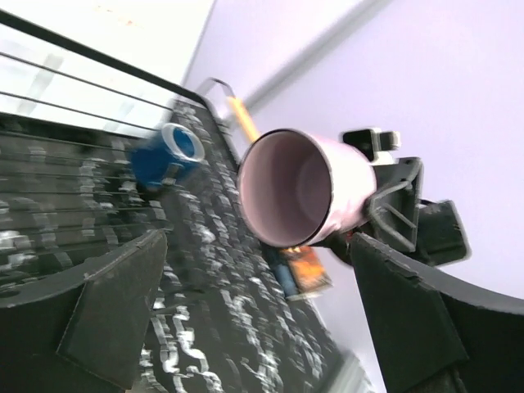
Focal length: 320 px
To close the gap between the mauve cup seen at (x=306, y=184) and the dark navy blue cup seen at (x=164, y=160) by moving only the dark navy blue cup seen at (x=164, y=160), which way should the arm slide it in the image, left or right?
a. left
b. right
b
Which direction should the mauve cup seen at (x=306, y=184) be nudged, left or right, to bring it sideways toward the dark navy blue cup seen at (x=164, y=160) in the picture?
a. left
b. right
a
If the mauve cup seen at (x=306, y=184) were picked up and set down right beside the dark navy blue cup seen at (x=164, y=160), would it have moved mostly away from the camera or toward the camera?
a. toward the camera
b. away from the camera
b
